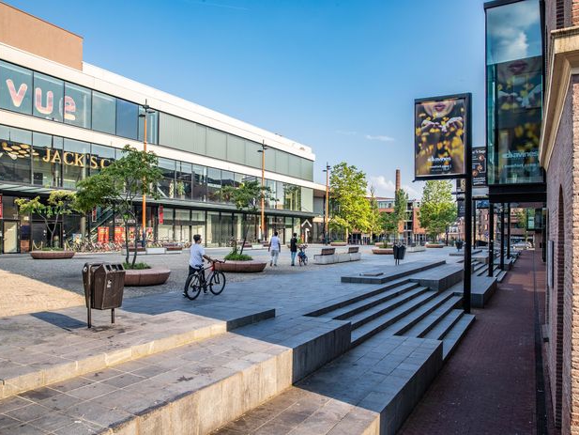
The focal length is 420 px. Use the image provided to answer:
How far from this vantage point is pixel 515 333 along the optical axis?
39.8ft

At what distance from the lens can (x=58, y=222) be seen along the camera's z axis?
3108 centimetres

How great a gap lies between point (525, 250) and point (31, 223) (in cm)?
7249

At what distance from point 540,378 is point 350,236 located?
2775 inches

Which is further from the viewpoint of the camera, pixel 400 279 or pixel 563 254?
pixel 400 279

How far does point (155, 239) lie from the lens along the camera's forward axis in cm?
3828

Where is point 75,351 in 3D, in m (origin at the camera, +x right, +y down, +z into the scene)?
(-2.49, 1.56, 4.81)

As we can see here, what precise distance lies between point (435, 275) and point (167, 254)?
68.9ft

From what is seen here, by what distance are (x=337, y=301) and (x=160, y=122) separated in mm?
34198

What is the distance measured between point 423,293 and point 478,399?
7.23m

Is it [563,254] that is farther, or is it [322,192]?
[322,192]

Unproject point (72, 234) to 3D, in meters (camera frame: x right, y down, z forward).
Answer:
(-16.80, 1.31, 31.98)

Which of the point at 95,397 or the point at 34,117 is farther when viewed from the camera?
the point at 34,117

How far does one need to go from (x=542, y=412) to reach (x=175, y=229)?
3733 cm

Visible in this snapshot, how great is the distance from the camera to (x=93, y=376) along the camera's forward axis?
14.4ft

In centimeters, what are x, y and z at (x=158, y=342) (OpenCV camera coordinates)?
(-168, 159, 528)

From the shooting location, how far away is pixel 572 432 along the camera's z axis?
4.66 m

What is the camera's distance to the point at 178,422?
3.83 metres

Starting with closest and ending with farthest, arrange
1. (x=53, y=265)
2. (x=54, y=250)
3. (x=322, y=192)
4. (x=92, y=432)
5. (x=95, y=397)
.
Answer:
1. (x=92, y=432)
2. (x=95, y=397)
3. (x=53, y=265)
4. (x=54, y=250)
5. (x=322, y=192)

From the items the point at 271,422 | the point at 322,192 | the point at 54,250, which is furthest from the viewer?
the point at 322,192

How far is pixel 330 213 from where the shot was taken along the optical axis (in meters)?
67.1

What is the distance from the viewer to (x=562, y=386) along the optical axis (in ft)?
18.4

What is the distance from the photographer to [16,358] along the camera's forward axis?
14.8 ft
